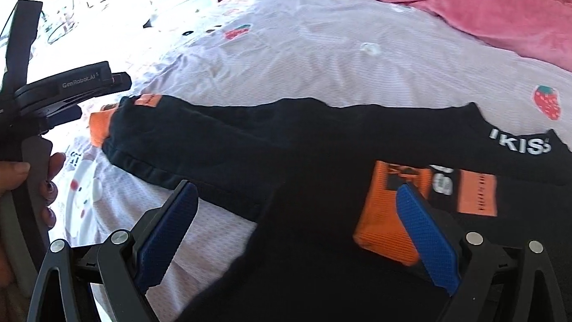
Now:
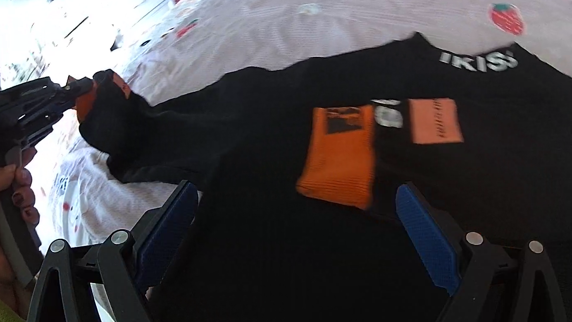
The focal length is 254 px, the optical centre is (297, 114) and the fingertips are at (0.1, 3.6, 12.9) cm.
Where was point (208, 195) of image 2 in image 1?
[260, 228]
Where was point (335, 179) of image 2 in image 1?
[389, 234]
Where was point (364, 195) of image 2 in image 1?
[412, 254]
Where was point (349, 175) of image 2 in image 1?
[403, 234]
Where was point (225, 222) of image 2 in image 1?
[274, 258]
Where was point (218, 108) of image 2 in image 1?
[272, 133]
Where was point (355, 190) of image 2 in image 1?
[405, 249]
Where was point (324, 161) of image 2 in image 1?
[380, 215]
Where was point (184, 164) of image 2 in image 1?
[231, 186]
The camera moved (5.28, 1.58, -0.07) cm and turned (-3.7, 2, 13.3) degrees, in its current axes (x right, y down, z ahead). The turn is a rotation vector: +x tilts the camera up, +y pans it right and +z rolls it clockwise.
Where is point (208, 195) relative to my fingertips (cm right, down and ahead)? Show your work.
Same point in image 1: (260, 228)
Lens distortion: too large to triangulate
Estimated depth ≈ 17.3 cm
Right of the camera ≈ -6.6 cm
Down from the camera ≈ 6.0 cm
Offset = (right, down, depth) - fingertips = (-6.6, 6.0, 17.3) - (0.1, 3.6, 12.9) = (-6.7, 2.4, 4.4) cm
Would closing now pinch that exact spot? no
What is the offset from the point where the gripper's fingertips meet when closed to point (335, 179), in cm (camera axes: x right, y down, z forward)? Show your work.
Same point in image 1: (389, 234)
Lens distortion: too large to triangulate
Estimated depth ≈ 16.9 cm
Right of the camera = (x - centre x) × depth / focal length = (335 - 297) × 16.9 / 254 = 2.5 cm
Down from the camera = (y - centre y) × depth / focal length = (179 - 114) × 16.9 / 254 = 4.3 cm
Offset = (right, down, depth) - fingertips = (2.5, 4.3, 16.9) - (0.1, 3.6, 12.9) = (2.4, 0.7, 4.0) cm
Would closing now pinch that exact spot? no
